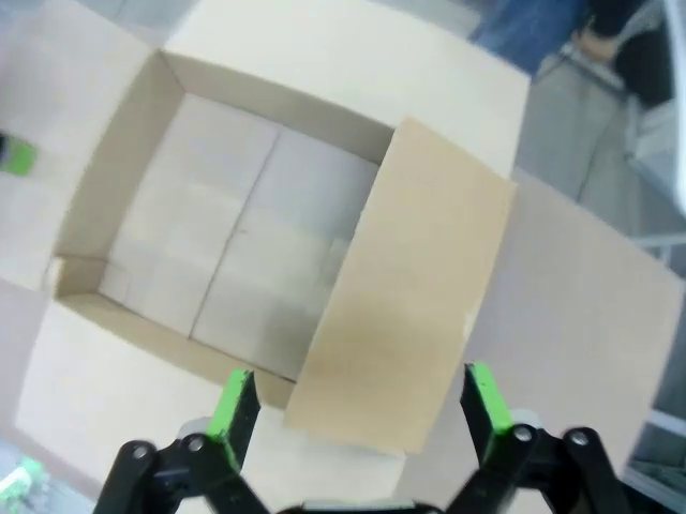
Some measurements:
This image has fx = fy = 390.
Is the spot at pixel (382, 291) out past 0.6m from the camera? No
Is the spot at pixel (377, 405) out past 0.1m from the camera? Yes
Is the spot at pixel (139, 70) out past 0.49m from the camera? No
Is the spot at pixel (658, 229) out past 0.62m from the camera? Yes
Is the spot at pixel (127, 131) out past 0.1m from the camera? Yes
Is the spot at pixel (593, 480) out past 0.15m from the camera? No
